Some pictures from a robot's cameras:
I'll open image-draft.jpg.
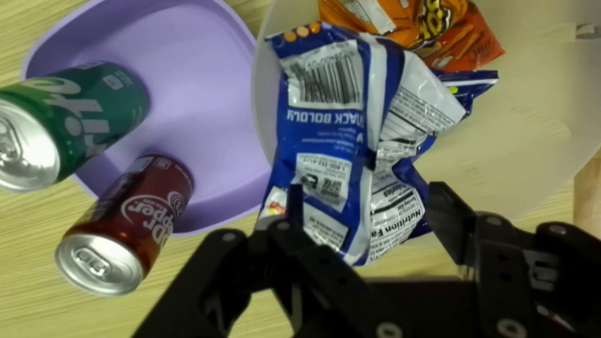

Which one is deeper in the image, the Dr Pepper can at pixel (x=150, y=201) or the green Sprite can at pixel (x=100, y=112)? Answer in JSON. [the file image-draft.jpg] {"result": "Dr Pepper can"}
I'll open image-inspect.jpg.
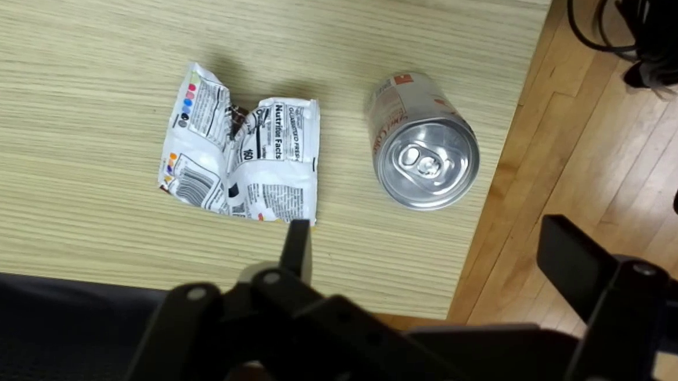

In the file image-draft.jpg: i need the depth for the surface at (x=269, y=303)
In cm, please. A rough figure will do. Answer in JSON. {"result_cm": 39}
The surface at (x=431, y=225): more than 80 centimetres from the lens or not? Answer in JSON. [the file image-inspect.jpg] {"result": false}
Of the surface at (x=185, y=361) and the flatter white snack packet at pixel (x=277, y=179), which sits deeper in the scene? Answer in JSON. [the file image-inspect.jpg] {"result": "flatter white snack packet at pixel (x=277, y=179)"}
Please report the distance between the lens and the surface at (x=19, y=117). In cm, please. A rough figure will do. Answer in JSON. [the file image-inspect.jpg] {"result_cm": 32}
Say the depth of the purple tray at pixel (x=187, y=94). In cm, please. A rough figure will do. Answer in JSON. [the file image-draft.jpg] {"result_cm": 27}
